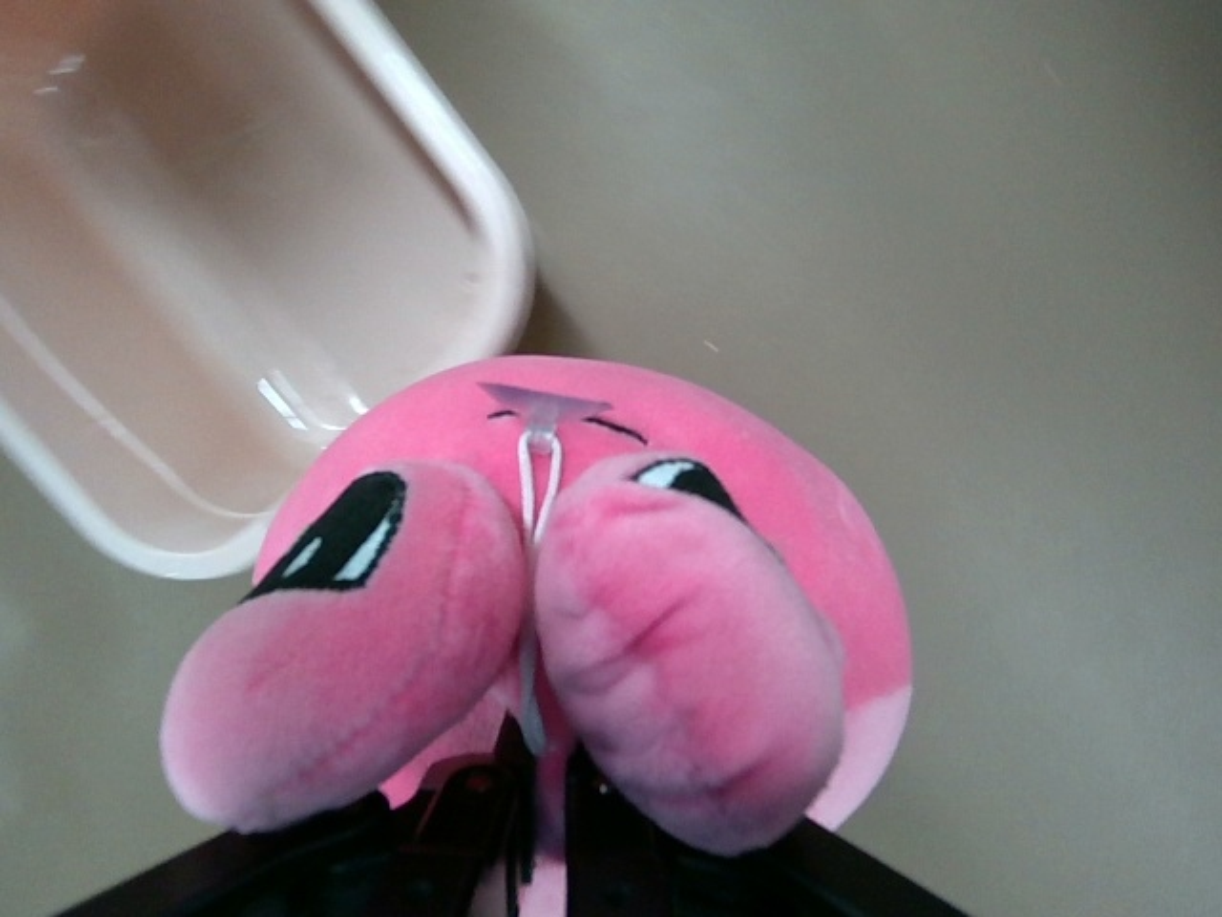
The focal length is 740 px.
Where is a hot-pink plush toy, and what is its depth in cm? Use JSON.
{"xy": [575, 575], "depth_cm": 10.8}
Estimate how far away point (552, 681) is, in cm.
11.0
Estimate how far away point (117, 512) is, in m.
0.340
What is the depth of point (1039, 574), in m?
0.419
